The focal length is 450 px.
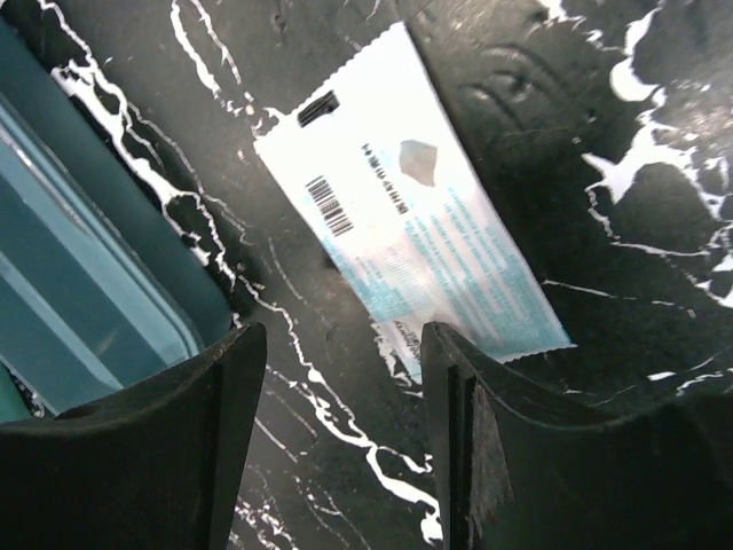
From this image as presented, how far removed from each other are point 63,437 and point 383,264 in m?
0.110

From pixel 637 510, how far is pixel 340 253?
11.9 centimetres

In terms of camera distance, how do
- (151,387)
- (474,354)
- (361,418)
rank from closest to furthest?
(151,387) → (474,354) → (361,418)

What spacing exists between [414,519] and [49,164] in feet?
0.692

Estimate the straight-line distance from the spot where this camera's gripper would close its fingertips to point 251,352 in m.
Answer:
0.034

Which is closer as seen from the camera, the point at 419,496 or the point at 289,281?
the point at 289,281

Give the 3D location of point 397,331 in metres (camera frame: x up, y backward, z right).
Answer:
(-0.019, -0.160, 0.011)

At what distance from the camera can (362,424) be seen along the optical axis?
0.194 metres

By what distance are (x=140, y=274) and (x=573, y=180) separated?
0.468 ft

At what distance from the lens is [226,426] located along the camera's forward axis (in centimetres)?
10.2

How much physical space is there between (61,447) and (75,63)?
165 millimetres

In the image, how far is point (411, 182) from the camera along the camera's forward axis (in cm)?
12.9

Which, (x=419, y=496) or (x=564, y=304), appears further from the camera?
(x=419, y=496)

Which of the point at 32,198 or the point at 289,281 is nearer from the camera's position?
the point at 289,281

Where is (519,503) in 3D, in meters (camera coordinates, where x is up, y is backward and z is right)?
(-0.033, -0.065, 0.022)

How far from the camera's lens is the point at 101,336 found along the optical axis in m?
0.230

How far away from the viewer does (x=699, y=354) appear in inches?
4.79

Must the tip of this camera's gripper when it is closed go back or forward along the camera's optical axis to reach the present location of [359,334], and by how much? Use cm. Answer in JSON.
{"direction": "forward", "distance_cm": 2.0}

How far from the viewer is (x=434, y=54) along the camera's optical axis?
0.365ft

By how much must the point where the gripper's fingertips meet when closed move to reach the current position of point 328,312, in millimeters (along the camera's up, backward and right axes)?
(4, -20, -7)

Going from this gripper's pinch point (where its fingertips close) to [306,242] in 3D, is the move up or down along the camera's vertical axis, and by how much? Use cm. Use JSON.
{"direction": "up", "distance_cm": 3.0}

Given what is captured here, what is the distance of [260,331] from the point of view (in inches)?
5.49

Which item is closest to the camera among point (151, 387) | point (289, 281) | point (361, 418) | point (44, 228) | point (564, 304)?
point (151, 387)

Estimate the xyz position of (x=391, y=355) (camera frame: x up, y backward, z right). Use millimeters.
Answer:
(-28, -168, 9)

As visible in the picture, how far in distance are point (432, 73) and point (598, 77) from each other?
0.127 feet

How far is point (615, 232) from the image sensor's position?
115 millimetres

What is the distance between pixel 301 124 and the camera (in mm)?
134
